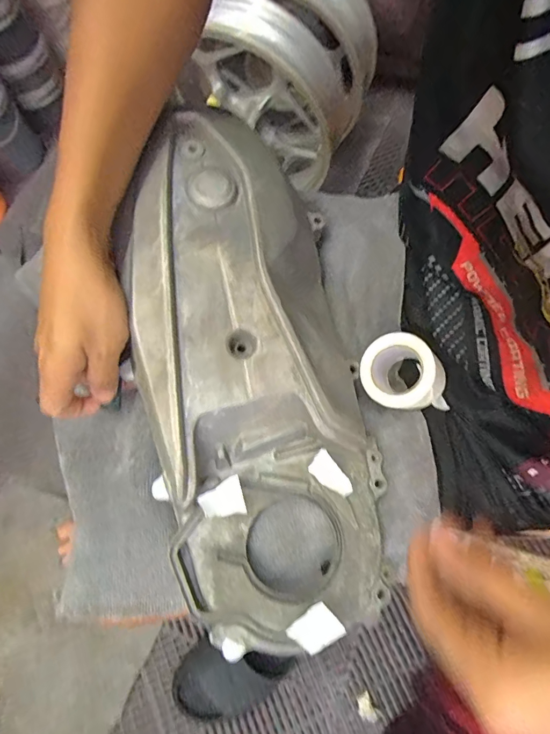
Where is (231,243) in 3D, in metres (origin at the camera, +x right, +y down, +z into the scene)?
(-0.032, -0.090, 0.302)

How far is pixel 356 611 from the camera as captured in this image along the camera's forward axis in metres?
0.299

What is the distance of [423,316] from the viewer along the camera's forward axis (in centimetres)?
37.7

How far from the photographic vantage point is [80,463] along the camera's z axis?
1.176ft

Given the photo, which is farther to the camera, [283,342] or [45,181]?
[45,181]

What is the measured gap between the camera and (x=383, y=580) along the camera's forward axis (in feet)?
1.025

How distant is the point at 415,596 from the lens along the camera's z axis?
22.6 cm

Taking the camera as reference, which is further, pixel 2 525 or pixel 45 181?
pixel 45 181

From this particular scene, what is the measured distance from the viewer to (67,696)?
0.702m

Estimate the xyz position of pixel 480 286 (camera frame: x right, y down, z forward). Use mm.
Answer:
(157, -62, 318)

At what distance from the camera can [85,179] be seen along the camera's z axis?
0.910ft

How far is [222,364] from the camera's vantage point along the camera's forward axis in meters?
0.295

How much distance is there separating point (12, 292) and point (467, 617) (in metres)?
1.149

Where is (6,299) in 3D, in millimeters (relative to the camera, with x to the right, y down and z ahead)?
(-660, -166, 1026)

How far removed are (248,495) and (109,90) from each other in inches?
11.55

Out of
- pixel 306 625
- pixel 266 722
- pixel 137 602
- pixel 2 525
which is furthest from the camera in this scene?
pixel 2 525

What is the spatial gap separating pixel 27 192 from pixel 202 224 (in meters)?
0.904

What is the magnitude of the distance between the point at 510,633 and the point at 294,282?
261 millimetres

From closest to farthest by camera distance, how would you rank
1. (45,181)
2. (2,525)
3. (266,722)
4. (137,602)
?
(137,602) < (266,722) < (2,525) < (45,181)

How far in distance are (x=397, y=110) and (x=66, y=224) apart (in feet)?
3.199

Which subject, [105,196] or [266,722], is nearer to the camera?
[105,196]

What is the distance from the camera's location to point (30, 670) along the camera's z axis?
71.4cm

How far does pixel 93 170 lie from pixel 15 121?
1.009 m
